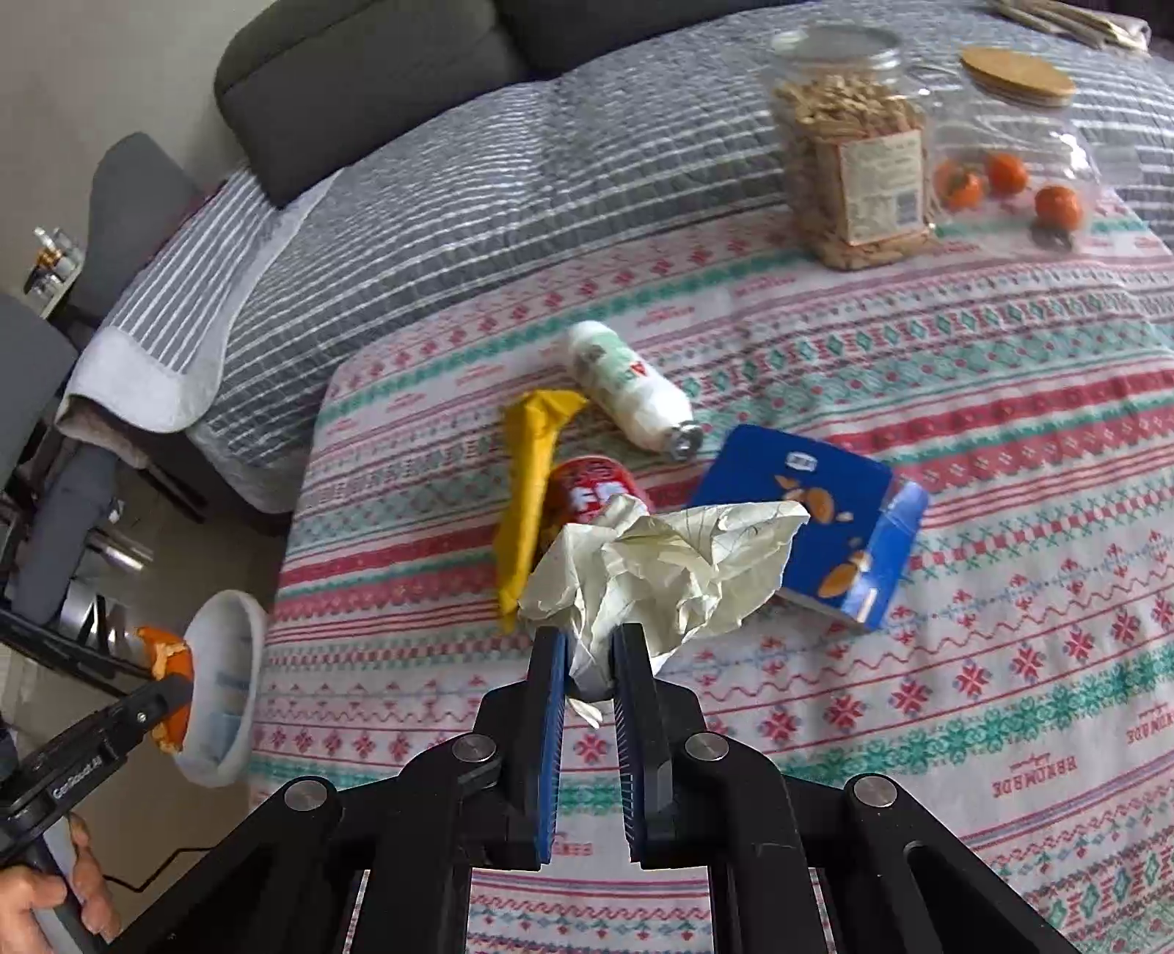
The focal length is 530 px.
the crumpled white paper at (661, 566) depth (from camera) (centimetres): 13.3
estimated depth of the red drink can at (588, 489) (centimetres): 24.3
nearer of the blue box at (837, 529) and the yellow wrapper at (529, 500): blue box
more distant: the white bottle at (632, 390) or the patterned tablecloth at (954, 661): white bottle
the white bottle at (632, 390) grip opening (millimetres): 37
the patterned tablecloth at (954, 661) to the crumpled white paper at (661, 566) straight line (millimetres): 155
